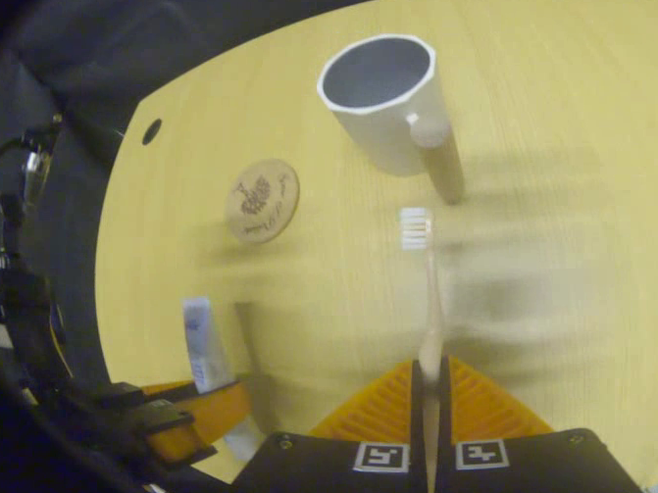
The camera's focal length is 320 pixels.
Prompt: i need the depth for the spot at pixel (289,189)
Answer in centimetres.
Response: 29.5 cm

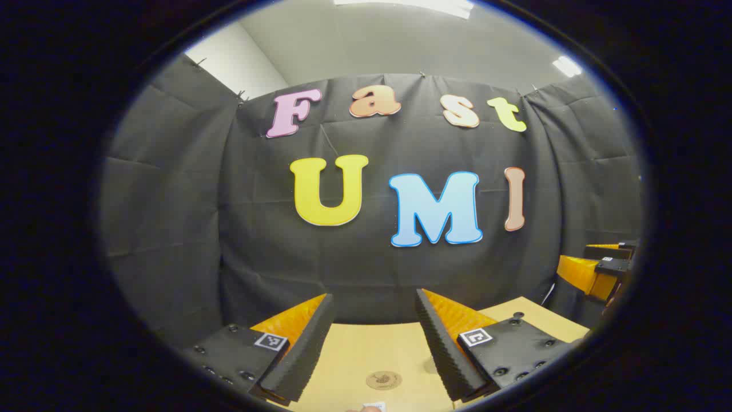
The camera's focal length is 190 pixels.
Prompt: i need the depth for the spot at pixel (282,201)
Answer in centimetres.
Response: 79.1 cm

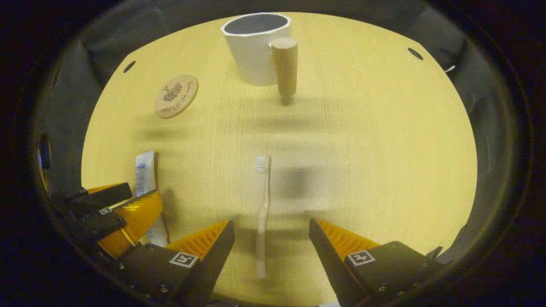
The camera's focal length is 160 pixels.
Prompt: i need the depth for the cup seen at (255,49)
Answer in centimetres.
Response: 13.7 cm

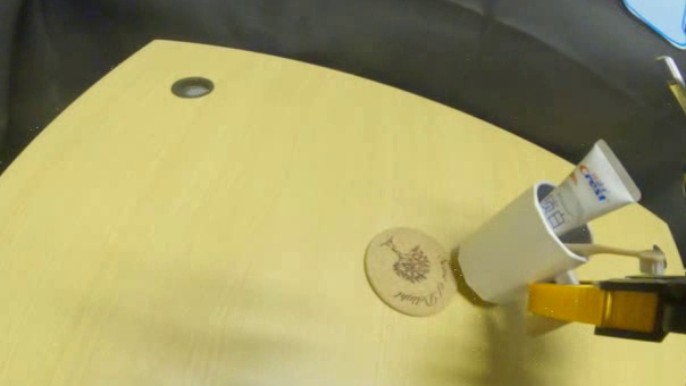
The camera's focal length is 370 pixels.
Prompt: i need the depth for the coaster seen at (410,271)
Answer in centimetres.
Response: 32.8 cm

